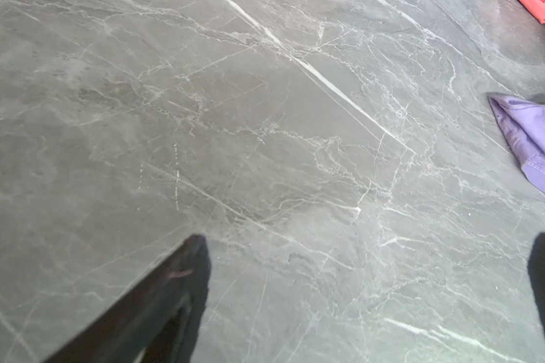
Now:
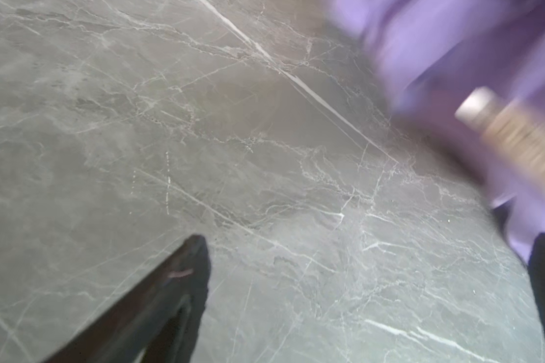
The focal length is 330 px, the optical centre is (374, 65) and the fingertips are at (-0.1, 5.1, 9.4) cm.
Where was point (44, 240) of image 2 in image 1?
[49, 238]
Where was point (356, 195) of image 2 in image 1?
[373, 189]
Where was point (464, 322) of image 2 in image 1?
[486, 319]
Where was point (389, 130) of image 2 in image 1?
[405, 119]
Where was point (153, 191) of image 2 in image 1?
[162, 185]
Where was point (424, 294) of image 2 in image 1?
[445, 291]
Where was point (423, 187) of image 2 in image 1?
[442, 179]
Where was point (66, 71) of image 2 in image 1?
[67, 59]
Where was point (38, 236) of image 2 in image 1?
[43, 234]
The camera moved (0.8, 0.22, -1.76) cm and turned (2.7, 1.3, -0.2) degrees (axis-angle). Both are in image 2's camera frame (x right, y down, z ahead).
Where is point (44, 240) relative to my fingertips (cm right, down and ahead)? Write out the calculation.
Same point in image 1: (49, 238)
Lens distortion: small
Without the rotation = (49, 238) rotated by (-2.7, -1.3, 0.2) degrees = (24, 262)
Parallax in y = 262 − 240 = 22 px
Pixels from centre = 262 − 65 = 197 px
Depth = (focal length × move down − pixels from centre × move ahead) ÷ parallax = (330 × 0.22 − 197 × (-1.76)) ÷ 22 = (72.6 − (-346.72)) ÷ 22 = 419.32 ÷ 22 = 19.1 cm
Right of the camera ≈ -19.1 cm
Down from the camera ≈ 9.5 cm
From the fingertips = (right, down, depth) − fingertips = (-19.1, 9.5, 19.1) − (-0.1, 5.1, 9.4) = (-19.0, 4.4, 9.7) cm
Would the fingertips close on that exact spot? no
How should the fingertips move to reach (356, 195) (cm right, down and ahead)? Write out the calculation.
Same point in image 1: (373, 189)
Lens distortion: small
Without the rotation = (373, 189) rotated by (-2.7, -1.3, 0.2) degrees = (365, 207)
Parallax in y = 207 − 195 = 12 px
Pixels from centre = 207 − 65 = 142 px
Depth = (focal length × move down − pixels from centre × move ahead) ÷ parallax = (330 × 0.22 − 142 × (-1.76)) ÷ 12 = (72.6 − (-249.92)) ÷ 12 = 322.52 ÷ 12 = 26.9 cm
Right of the camera ≈ -1.4 cm
Down from the camera ≈ 9.9 cm
From the fingertips = (right, down, depth) − fingertips = (-1.4, 9.9, 26.9) − (-0.1, 5.1, 9.4) = (-1.3, 4.8, 17.5) cm
Would the fingertips close on that exact spot? no
